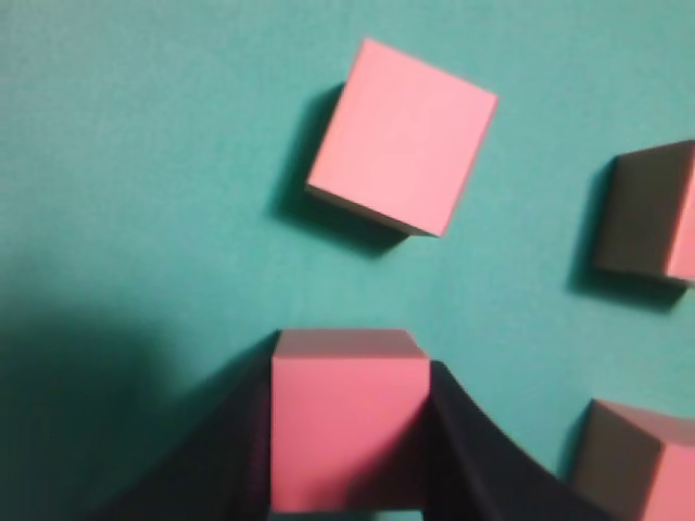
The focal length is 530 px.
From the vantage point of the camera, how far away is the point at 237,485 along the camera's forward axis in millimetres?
81

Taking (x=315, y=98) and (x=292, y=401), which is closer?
(x=292, y=401)

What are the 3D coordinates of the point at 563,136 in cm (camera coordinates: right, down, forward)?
(5.7, -2.8, 14.3)

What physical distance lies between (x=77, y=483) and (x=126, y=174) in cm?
7.9

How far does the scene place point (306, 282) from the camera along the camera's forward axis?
0.453 feet

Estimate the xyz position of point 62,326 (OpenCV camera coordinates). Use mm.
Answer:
(-71, 21, 133)

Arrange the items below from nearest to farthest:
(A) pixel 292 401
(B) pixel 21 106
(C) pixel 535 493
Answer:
(C) pixel 535 493 < (A) pixel 292 401 < (B) pixel 21 106

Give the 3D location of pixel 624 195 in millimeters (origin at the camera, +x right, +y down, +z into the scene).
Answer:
(70, -11, 137)

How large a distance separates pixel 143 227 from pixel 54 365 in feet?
0.13

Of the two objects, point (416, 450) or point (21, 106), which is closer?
point (416, 450)

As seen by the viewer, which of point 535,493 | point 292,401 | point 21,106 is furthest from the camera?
point 21,106

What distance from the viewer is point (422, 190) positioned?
109mm

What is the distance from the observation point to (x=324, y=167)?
0.11 meters

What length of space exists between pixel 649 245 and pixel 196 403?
0.382ft

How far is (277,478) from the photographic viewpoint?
10.3 cm

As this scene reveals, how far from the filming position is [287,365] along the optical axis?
10.3 centimetres

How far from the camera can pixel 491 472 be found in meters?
0.08

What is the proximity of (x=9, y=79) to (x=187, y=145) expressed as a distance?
45 millimetres

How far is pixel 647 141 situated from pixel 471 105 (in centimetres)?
6.6

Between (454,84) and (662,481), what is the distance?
0.320 ft

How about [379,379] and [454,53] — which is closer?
[379,379]

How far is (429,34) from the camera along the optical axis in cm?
13.9

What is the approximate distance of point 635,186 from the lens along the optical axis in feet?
0.44
